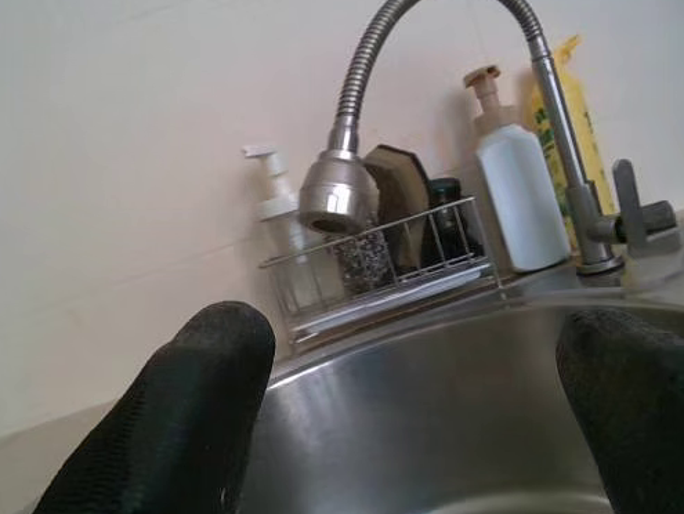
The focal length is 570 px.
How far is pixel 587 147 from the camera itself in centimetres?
50.8

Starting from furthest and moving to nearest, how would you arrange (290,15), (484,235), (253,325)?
1. (290,15)
2. (484,235)
3. (253,325)

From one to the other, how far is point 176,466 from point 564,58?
56.2cm

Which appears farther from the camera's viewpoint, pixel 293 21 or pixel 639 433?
pixel 293 21

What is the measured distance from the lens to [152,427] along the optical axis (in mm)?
64

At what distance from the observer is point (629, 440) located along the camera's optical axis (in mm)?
77

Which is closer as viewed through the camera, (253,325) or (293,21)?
(253,325)

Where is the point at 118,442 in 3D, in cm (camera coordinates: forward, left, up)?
(6.2, 2.4, -2.0)

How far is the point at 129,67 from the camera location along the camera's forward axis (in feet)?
1.884

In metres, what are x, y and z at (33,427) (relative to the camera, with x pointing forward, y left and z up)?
(0.600, 0.317, -0.177)

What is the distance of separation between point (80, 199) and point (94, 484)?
1.903 feet

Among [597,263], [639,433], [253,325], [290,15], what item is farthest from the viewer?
[290,15]

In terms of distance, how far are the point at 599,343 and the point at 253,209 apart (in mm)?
508

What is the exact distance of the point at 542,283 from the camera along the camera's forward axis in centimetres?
47.1

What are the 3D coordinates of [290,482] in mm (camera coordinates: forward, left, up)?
(437, 39, -175)

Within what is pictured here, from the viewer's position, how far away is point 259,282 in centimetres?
57.8

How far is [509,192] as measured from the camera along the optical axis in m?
0.501

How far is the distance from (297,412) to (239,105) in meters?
0.304

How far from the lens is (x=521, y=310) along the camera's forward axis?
43.8 centimetres

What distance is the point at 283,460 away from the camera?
440 mm

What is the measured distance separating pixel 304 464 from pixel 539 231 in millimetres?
286

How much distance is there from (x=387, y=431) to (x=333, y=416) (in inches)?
1.87
